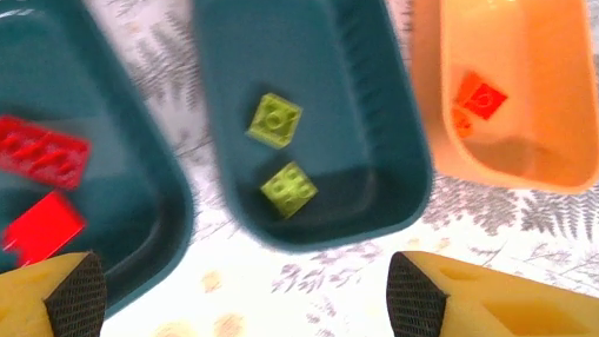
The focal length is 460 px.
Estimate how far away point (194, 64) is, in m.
0.39
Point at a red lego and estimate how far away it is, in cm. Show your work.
Position in the image: (19, 146)
Edge pixels: (28, 177), (43, 128)
Size in the image = √((43 - 28)² + (177 - 128)²) = 51 px
True size ≈ 3.4 cm
Depth = focal length × true size / size in the image = 460 × 3.4 / 51 = 30.7 cm
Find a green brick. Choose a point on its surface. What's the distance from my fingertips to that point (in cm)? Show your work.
Where the fingertips would meet: at (245, 273), depth ≈ 9.4 cm
Green brick: at (288, 187), depth ≈ 35.6 cm
Forward = object depth - fingertip depth = 35.6 - 9.4 = 26.2 cm
Right of the fingertips ≈ 3.8 cm
Down from the fingertips ≈ 2.9 cm
Total distance = √(forward² + right² + down²) = √(26.2² + 3.8² + 2.9²) = 26.6 cm
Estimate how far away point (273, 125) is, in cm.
37.1
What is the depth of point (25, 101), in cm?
34.2
